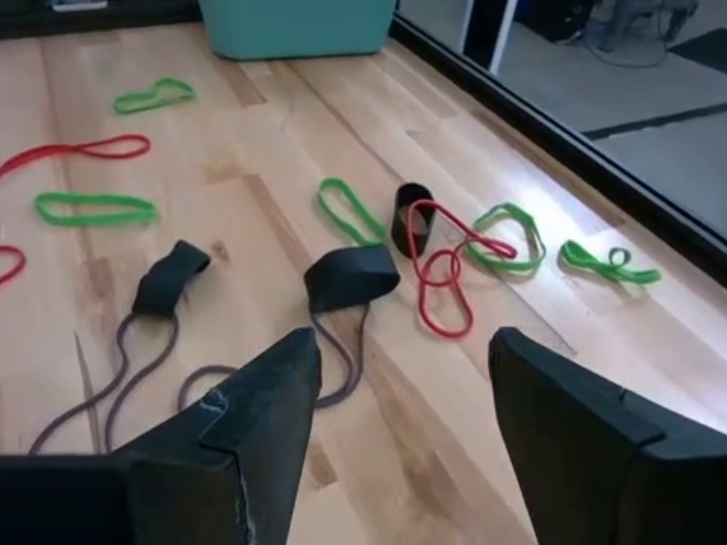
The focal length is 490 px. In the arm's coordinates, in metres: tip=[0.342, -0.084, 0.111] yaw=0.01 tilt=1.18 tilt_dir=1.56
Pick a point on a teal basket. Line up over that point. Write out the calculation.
Teal basket: at (258, 29)
Going straight down, the gripper lands at: (373, 540)
Error right in the picture ≈ -0.106 m
Error up in the picture ≈ 0.414 m
Picture right, in the arm's axes = (cos(yaw), sin(yaw)) = (cos(0.01), sin(0.01)) = (1.000, 0.010)
Picture up, in the arm's axes = (-sin(yaw), cos(yaw)) = (-0.010, 1.000)
Move = error right × picture right + error up × picture up = -0.106 × (1.000, 0.010) + 0.414 × (-0.010, 1.000) = (-0.110, 0.413) m
New position = tip + move = (0.342, -0.084) + (-0.110, 0.413) = (0.232, 0.329) m
Length of the move = √((-0.110)² + 0.413²) = 0.427 m
Lined up before the move (within 0.02 m)? 0.427 ≥ 0.02, so no
